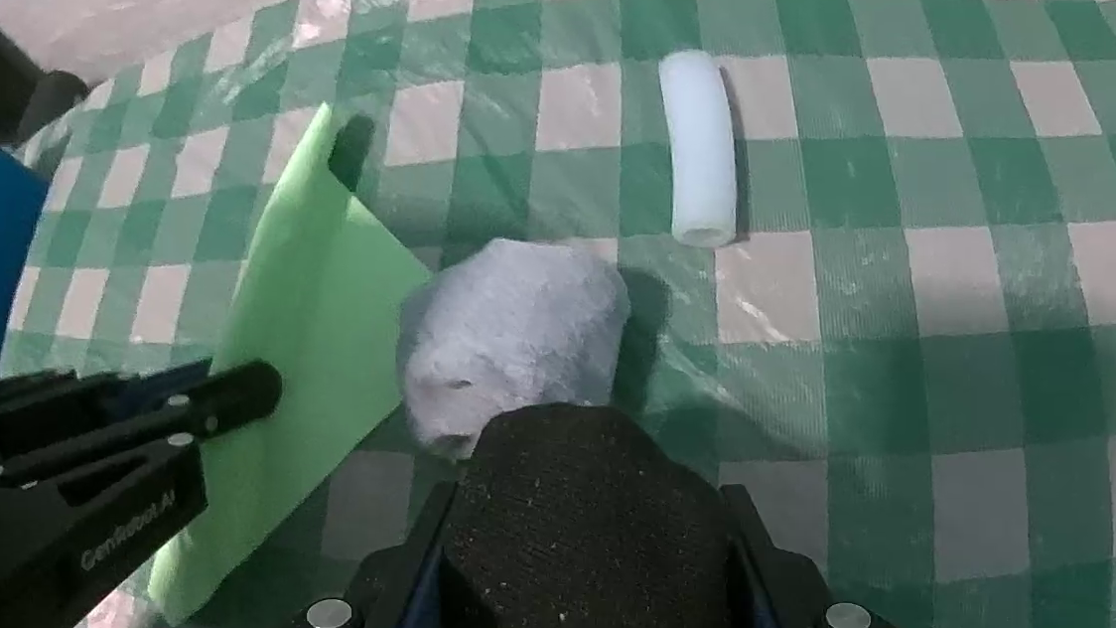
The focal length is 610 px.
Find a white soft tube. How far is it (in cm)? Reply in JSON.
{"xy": [688, 77], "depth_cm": 18.4}
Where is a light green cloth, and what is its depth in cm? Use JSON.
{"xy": [324, 283], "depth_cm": 20.0}
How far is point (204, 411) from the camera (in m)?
0.15
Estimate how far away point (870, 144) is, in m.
0.18
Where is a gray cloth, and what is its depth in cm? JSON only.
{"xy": [522, 324], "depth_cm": 14.7}
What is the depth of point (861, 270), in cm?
16.7
